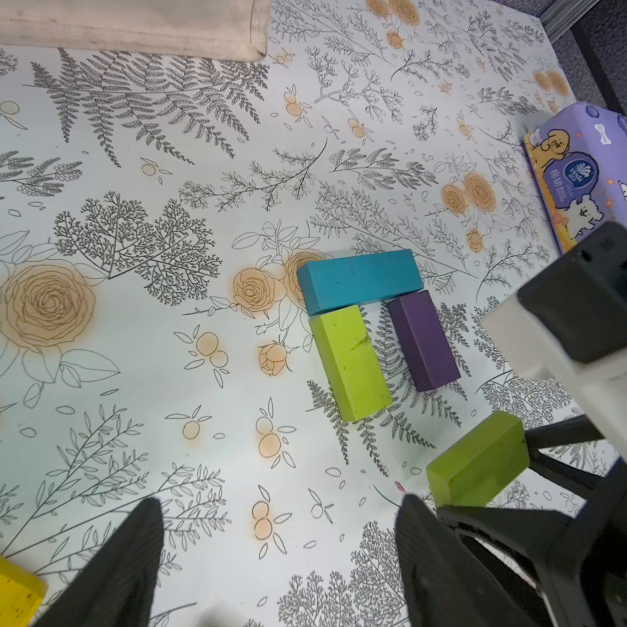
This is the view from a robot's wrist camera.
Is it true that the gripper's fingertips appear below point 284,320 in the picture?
yep
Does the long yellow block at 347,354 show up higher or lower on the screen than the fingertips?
higher
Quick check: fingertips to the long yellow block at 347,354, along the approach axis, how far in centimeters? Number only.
11.8
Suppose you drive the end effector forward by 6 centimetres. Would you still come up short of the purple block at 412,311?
yep
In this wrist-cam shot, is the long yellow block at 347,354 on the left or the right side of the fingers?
right
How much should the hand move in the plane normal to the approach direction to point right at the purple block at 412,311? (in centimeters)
right 9.3 and down 2.6
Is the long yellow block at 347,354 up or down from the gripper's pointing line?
down
